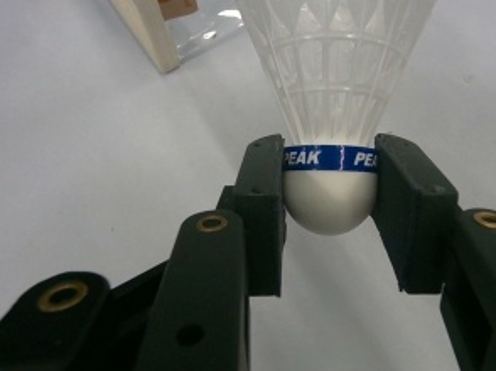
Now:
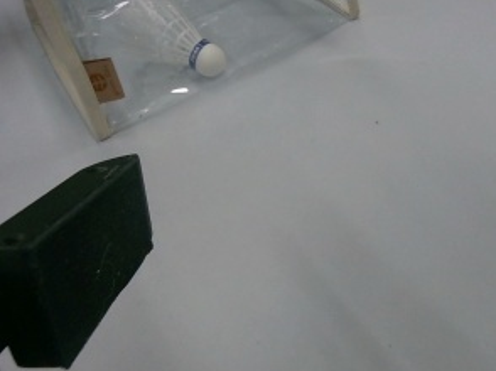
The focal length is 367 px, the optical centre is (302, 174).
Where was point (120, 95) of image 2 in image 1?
[192, 7]
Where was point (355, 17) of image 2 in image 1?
out of view
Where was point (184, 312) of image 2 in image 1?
[321, 329]
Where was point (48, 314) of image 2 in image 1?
on the gripper
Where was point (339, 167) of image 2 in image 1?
out of view
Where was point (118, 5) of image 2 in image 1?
out of view
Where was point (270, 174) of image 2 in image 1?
[413, 130]
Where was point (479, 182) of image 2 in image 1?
out of view
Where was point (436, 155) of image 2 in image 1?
out of view
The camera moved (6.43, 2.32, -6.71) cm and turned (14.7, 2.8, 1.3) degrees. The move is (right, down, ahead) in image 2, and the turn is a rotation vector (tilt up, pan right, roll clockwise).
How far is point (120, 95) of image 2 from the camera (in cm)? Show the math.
Same point in image 1: (192, 7)
Lens distortion: small
Without the rotation = (192, 7) rotated by (-14.7, -2.8, -1.3) degrees = (179, 112)
Shift in x = 179 - 120 = 59 px
Pixels from centre = 179 - 302 = -123 px
Depth = (focal length × move right - pixels from centre × move ahead) / shift = (367 × 6.43 - (-123) × (-6.71)) / 59 = (2359.81 - 825.33) / 59 = 1534.48 / 59 = 26.0 cm
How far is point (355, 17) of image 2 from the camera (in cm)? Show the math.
Same point in image 1: out of view, so can't triangulate
Depth by eye ≈ 34.2 cm
